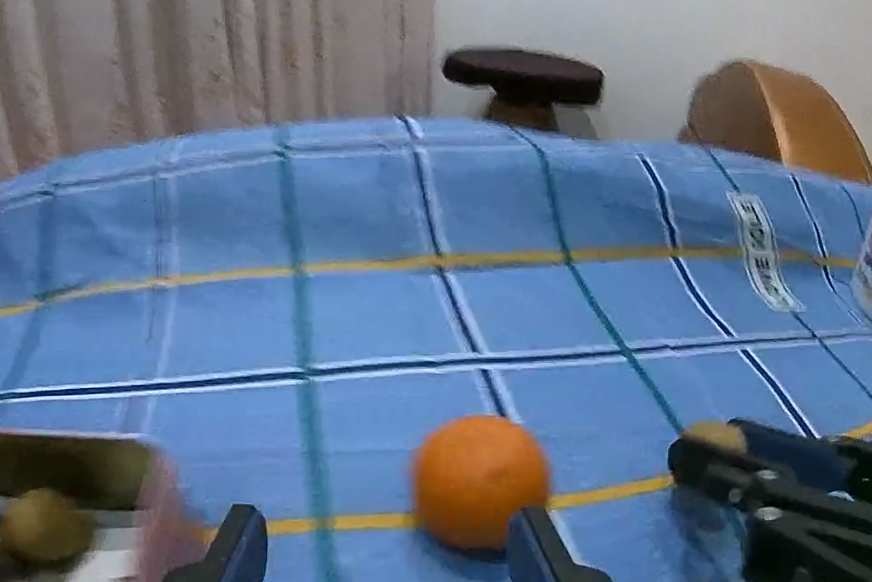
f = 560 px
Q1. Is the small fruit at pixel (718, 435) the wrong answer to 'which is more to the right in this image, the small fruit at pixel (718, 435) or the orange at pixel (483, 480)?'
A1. No

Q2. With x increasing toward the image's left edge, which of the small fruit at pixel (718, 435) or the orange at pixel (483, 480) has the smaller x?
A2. The small fruit

